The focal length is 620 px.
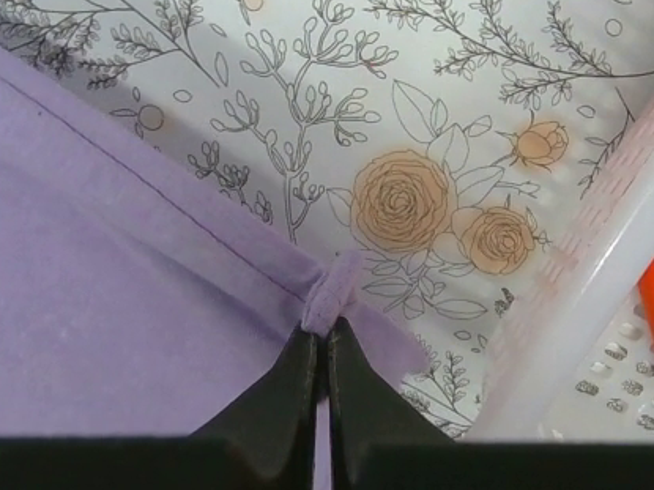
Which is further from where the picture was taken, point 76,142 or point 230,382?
point 230,382

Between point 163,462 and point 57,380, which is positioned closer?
point 163,462

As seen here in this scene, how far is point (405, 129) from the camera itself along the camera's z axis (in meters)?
0.23

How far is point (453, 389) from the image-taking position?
0.25 meters

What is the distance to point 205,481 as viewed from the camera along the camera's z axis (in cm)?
3.3

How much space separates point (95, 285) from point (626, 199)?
17.6 cm

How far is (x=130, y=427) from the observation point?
0.784ft

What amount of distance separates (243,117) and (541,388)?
0.14 m

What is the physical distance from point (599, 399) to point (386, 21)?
17.1cm

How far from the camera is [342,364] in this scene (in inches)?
4.33

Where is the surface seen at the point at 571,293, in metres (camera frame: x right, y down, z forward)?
(0.053, 0.011, 0.134)

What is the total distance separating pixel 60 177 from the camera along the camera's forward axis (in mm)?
198

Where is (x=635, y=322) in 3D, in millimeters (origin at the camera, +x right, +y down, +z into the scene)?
(121, 30, 241)

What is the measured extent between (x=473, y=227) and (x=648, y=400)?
0.10 m

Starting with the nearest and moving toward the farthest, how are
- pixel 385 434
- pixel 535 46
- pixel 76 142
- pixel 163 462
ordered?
pixel 163 462
pixel 385 434
pixel 76 142
pixel 535 46

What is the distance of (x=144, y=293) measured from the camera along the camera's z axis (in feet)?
0.74

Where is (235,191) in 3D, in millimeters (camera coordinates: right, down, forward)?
(-34, -20, 232)

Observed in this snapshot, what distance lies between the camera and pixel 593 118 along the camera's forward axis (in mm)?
230

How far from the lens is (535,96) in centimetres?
22.7

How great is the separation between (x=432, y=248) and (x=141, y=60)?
0.417 ft

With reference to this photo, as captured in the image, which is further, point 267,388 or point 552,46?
point 552,46

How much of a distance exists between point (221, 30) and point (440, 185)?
0.318 ft

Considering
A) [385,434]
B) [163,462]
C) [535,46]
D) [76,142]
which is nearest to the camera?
[163,462]
